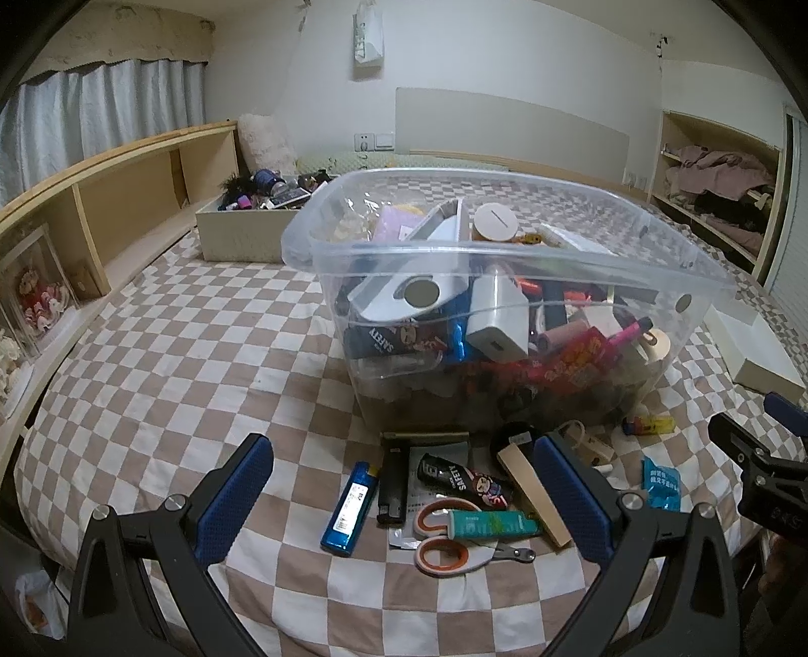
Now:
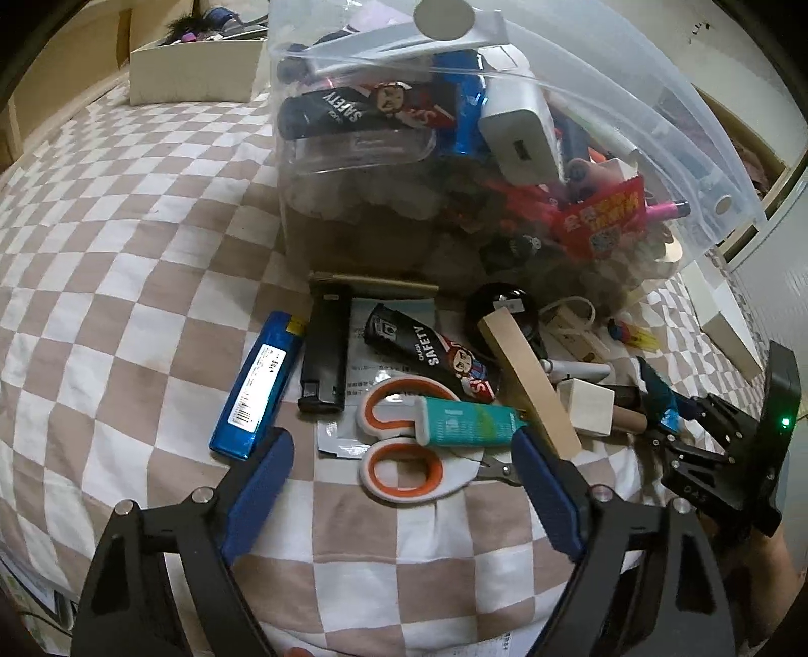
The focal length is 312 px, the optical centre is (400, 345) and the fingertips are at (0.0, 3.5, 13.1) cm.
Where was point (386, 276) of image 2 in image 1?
[431, 430]
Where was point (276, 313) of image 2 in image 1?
[360, 462]
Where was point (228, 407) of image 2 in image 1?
[332, 520]
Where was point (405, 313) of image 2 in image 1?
[444, 457]
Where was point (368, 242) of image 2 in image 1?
[418, 409]
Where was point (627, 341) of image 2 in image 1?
[640, 433]
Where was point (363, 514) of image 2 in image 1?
[416, 581]
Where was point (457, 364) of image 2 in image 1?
[479, 487]
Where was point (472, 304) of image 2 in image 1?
[494, 441]
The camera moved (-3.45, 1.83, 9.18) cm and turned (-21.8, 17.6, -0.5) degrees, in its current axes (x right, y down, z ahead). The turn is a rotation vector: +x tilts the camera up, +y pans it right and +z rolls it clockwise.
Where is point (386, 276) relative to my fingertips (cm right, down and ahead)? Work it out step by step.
Same point in image 1: (431, 430)
Lens distortion: too large to triangulate
Estimated depth ≈ 18.4 cm
Right of the camera ≈ -0.9 cm
Down from the camera ≈ -4.2 cm
From the fingertips = (right, down, depth) − fingertips = (-0.9, -4.2, 18.4) − (0.0, 3.5, 13.1) = (-0.9, -7.7, 5.3) cm
Is that point where the fingertips would close? no
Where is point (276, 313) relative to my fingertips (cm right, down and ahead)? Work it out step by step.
Same point in image 1: (360, 462)
Lens distortion: too large to triangulate
Estimated depth ≈ 16.0 cm
Right of the camera ≈ -6.8 cm
Down from the camera ≈ -1.8 cm
From the fingertips = (right, down, depth) − fingertips = (-6.8, -1.8, 16.0) − (0.0, 3.5, 13.1) = (-6.8, -5.3, 2.9) cm
Is that point where the fingertips would close? no
